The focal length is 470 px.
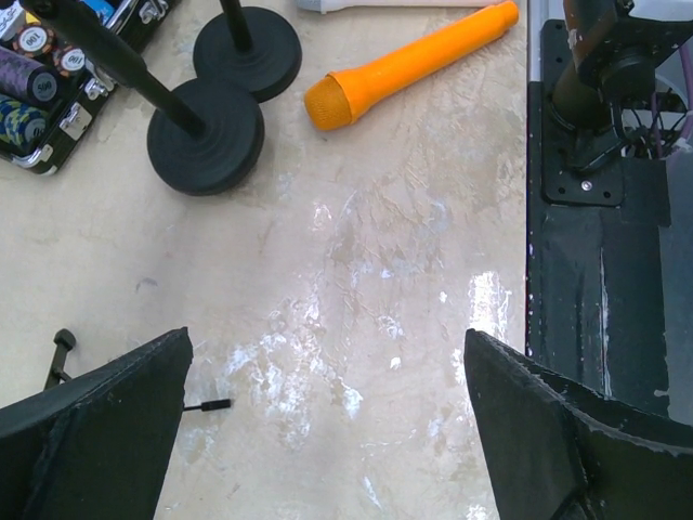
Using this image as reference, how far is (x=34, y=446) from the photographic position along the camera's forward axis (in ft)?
0.239

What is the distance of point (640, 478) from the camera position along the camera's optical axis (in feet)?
0.197

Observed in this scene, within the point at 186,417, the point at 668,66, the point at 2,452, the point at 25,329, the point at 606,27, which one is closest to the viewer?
the point at 2,452

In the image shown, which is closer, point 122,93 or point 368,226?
point 368,226

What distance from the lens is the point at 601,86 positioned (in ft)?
1.129

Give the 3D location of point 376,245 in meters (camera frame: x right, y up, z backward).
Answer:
(0.027, 0.013, -0.419)

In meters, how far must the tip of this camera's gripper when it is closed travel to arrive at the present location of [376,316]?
0.256

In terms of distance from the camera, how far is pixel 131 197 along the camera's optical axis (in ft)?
1.443

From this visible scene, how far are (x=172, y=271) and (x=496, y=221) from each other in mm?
296

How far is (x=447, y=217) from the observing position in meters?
0.424

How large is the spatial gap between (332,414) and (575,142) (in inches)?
12.77

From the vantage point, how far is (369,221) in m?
0.426

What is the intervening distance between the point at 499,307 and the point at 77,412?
1.194 feet

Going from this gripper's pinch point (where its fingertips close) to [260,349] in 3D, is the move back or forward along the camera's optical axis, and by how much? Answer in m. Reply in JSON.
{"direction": "forward", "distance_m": 0.248}

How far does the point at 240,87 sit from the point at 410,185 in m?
0.180

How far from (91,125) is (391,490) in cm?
43.9

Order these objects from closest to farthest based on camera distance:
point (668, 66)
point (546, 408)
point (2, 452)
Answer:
point (2, 452) → point (546, 408) → point (668, 66)

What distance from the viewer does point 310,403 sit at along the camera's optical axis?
0.383m

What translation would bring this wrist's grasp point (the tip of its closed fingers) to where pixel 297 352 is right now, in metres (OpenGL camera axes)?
(-0.035, -0.053, -0.247)

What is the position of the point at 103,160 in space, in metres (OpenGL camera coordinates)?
(-0.236, 0.096, -0.452)

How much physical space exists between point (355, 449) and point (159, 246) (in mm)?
248

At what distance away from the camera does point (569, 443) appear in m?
0.079

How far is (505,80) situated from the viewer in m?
0.464

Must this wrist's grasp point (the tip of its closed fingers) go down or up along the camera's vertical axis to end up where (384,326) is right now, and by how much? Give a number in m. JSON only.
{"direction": "down", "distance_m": 0.031}

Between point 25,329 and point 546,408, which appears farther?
point 25,329

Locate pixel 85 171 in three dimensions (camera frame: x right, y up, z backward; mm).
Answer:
(-252, 85, -449)

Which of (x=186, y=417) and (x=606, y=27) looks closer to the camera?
(x=606, y=27)
